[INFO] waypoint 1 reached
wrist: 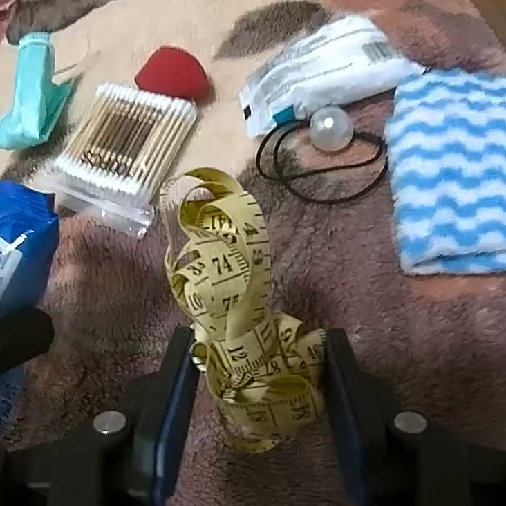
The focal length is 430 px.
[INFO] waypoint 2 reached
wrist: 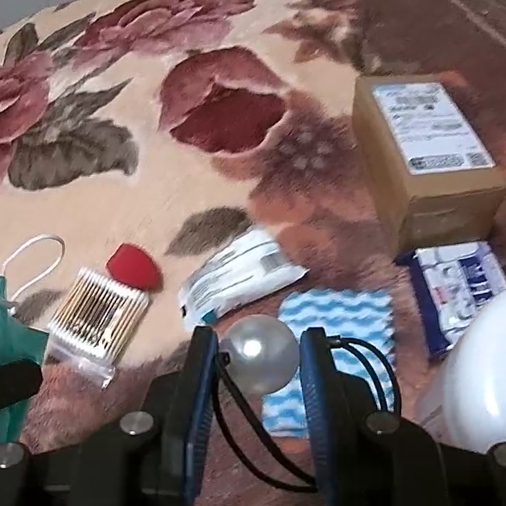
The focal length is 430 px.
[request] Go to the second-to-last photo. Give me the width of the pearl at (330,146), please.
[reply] 0.9 in.
